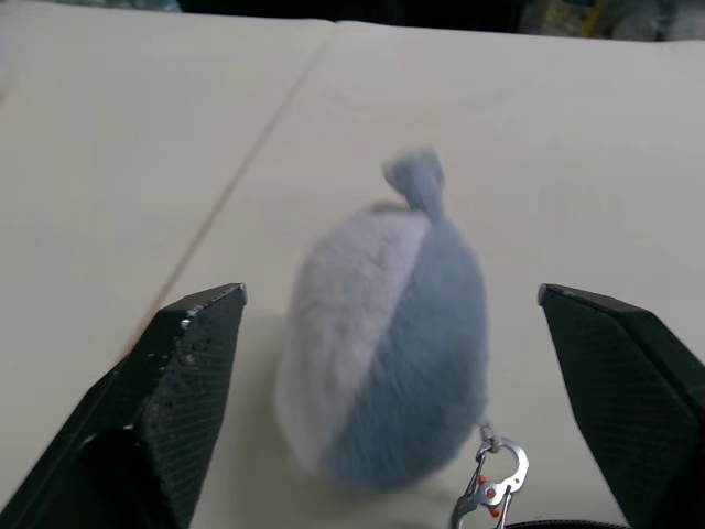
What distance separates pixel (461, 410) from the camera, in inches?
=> The camera is separated from pixel (461, 410) by 4.0 inches.
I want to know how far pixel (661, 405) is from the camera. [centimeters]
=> The distance between the lens and pixel (661, 405) is 6.3 centimeters.
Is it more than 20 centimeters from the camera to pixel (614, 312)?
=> Nope.
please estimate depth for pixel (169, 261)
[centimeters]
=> Looking through the camera, pixel (169, 261) is about 20.6 centimeters away.
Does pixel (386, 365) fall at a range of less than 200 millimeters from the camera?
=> Yep.
